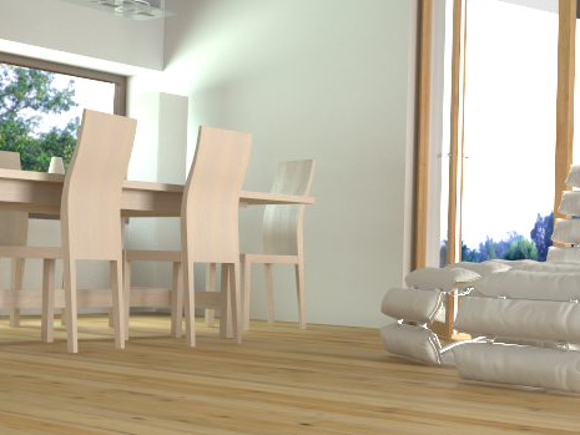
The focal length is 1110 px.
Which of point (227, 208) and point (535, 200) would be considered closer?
point (227, 208)

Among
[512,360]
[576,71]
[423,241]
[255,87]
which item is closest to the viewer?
[512,360]

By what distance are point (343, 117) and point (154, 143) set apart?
139 centimetres

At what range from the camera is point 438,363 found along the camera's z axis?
4357 mm

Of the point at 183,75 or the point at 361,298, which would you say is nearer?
the point at 361,298

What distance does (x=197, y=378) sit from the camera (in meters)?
3.74

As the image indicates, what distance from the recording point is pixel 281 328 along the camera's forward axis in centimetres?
660

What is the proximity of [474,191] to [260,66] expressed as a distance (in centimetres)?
1760

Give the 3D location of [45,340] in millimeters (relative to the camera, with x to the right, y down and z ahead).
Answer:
(-1126, 569, 5080)

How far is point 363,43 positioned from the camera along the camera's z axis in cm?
707

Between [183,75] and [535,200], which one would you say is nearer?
[183,75]

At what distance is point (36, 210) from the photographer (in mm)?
5924

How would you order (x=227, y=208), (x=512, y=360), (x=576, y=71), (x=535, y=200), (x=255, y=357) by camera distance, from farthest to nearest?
(x=535, y=200)
(x=576, y=71)
(x=227, y=208)
(x=255, y=357)
(x=512, y=360)

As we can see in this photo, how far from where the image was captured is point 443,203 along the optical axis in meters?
6.21

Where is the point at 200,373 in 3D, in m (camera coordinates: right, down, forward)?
(-0.32, 0.55, 3.90)

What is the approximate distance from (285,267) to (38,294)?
2334mm

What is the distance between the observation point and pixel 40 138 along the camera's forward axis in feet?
25.9

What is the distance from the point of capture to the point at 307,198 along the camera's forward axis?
5.96 m

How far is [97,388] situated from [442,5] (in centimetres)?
379

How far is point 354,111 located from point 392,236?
855mm

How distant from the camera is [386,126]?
22.7 ft

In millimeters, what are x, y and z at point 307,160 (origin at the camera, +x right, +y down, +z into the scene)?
(105, -344, 6646)

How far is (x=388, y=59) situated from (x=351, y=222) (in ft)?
3.46
